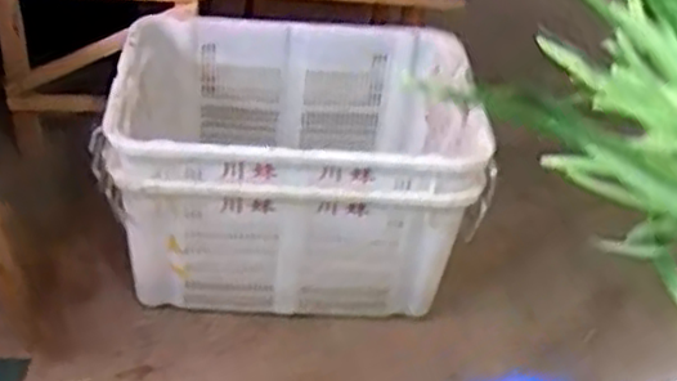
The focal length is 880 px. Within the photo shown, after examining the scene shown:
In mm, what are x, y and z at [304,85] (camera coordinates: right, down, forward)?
(-79, -240, 2001)

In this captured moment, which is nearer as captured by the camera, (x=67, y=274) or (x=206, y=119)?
(x=67, y=274)

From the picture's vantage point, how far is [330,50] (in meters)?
1.947

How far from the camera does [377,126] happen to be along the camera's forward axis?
2059 mm

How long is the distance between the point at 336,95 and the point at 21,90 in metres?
0.734

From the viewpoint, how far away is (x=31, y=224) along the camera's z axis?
1778 mm

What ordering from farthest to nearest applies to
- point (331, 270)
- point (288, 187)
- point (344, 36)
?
point (344, 36) > point (331, 270) > point (288, 187)

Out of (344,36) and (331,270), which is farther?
(344,36)

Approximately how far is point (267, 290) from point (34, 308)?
1.642 ft

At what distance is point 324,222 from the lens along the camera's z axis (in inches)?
65.08

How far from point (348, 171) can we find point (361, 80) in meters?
0.477

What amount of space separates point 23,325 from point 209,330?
0.396 meters

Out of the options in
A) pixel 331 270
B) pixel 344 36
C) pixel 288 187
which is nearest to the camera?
pixel 288 187

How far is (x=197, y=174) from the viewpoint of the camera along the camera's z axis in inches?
61.16

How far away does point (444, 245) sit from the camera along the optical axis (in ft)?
5.728

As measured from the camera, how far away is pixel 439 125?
6.670 ft

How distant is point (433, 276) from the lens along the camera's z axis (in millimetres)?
1814

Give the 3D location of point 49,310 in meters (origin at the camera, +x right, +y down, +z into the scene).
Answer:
(-0.610, 0.254, 1.832)

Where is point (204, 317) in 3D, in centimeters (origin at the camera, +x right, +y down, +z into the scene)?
(-28.3, 26.5, 184.0)

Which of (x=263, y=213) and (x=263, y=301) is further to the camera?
(x=263, y=301)

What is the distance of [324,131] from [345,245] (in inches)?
16.75

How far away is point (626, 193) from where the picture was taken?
16.16 inches

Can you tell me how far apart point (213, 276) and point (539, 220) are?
0.903 metres
